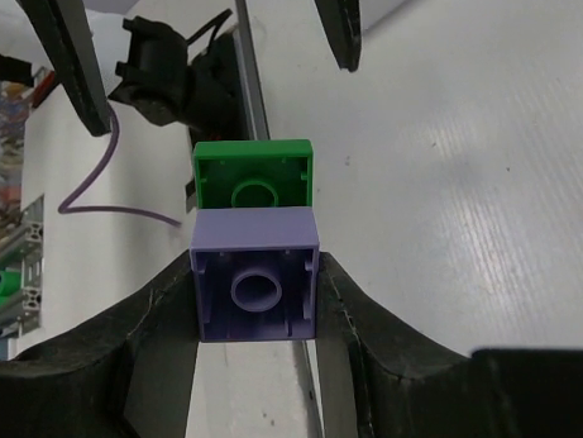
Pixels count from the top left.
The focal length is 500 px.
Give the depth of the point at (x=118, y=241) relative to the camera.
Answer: about 69.7 centimeters
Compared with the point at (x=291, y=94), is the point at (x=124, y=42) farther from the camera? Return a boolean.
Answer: false
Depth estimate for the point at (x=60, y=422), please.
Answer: about 5.1 centimeters
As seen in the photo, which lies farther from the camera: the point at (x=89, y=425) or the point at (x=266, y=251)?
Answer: the point at (x=266, y=251)
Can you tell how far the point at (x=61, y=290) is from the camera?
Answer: about 77.2 centimeters
